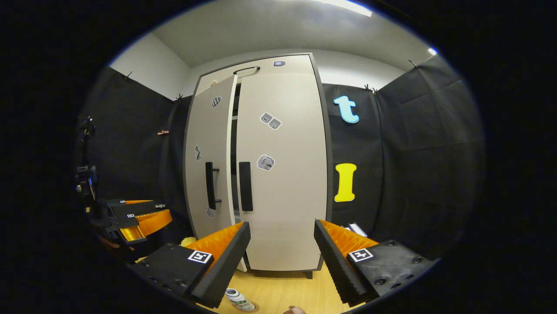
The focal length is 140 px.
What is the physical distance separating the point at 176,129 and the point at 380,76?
94.13 inches

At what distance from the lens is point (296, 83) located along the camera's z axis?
0.398 metres

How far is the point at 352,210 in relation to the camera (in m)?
0.915

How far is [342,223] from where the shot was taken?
91.8 cm

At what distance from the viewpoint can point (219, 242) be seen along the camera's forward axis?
0.092m

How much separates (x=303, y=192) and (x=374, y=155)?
87.9 centimetres

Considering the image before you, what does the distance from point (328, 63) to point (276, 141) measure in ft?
5.102

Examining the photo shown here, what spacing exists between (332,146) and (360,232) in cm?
69.7

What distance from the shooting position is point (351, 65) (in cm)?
116.1

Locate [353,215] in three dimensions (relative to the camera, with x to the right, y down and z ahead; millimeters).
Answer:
(582, 488, 909)

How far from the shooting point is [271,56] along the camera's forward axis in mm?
441

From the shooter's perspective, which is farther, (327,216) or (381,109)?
(381,109)

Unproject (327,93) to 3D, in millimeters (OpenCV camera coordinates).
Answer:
(406, -645, 1017)

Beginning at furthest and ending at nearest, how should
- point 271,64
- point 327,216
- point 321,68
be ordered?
point 321,68 → point 271,64 → point 327,216

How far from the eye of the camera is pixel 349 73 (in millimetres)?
1133

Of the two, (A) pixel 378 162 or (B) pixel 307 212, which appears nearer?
(B) pixel 307 212

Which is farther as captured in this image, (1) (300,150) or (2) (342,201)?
(2) (342,201)

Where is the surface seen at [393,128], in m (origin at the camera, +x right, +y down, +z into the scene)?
(0.880, -0.276, 0.789)

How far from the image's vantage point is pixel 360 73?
113.3 cm

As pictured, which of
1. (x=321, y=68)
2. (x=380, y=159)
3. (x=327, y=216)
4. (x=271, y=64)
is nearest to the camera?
(x=327, y=216)

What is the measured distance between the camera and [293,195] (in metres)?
0.378

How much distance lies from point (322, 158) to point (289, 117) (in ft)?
0.531

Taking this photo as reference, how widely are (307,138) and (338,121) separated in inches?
29.80
